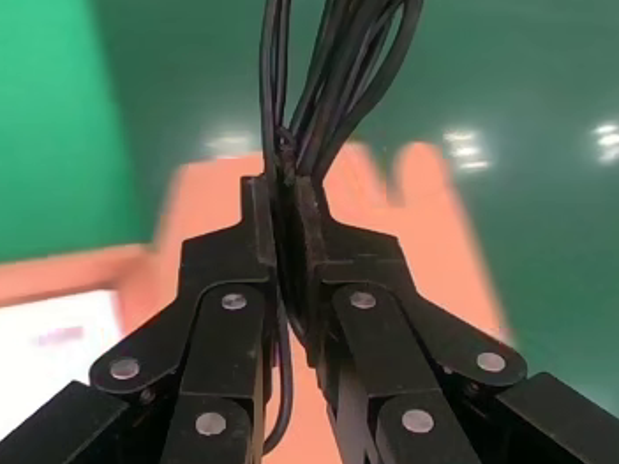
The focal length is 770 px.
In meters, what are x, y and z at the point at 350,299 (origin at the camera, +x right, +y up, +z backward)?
(0.006, -0.010, -0.116)

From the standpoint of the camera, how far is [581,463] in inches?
3.46

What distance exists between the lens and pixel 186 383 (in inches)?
3.81

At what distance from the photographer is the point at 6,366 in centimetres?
38.9

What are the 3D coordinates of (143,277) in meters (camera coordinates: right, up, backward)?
(-0.094, -0.026, -0.428)

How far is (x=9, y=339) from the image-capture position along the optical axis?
39.5 centimetres

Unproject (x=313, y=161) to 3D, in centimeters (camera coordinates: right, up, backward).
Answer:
(0.0, 1.5, -16.0)

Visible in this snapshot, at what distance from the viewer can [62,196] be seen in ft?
1.456

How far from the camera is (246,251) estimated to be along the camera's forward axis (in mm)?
132

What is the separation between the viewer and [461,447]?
87 millimetres

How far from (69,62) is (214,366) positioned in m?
0.424

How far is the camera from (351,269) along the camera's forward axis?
0.126 metres

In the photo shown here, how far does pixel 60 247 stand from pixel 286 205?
1.021 ft

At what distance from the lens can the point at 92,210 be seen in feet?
1.485

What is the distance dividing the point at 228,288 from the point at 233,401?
0.028 m
